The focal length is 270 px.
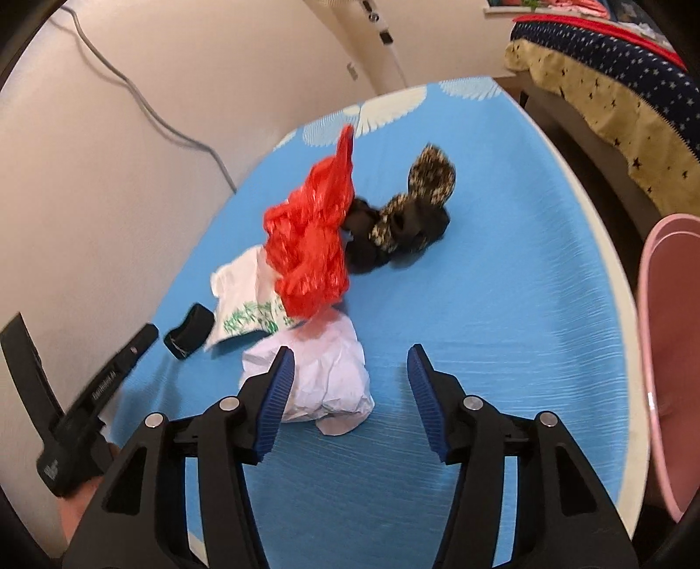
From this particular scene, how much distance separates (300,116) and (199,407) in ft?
2.290

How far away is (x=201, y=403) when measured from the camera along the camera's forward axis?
0.613 ft

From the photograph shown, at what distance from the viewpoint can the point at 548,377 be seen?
98 mm

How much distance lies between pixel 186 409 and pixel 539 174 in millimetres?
355

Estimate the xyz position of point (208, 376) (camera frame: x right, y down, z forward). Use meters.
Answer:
(-0.122, 0.077, 0.201)

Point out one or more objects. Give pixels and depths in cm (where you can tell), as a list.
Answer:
- pink plastic bin (669,350)
- crinkled red plastic bag (311,245): 13.8 cm

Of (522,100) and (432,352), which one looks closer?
(432,352)

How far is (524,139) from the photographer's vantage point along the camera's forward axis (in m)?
0.184

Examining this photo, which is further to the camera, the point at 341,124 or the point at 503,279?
the point at 341,124

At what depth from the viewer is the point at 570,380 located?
90 millimetres

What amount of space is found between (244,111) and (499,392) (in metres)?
0.592

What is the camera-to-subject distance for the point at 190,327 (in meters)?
0.221

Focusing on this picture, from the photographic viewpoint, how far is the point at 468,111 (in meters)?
0.270

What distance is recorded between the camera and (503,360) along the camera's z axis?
4.51 inches

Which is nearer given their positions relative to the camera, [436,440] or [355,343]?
[436,440]

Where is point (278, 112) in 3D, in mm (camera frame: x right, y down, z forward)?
(-169, -415, 524)

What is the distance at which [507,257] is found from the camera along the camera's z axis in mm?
146

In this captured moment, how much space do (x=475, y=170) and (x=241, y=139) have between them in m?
0.431
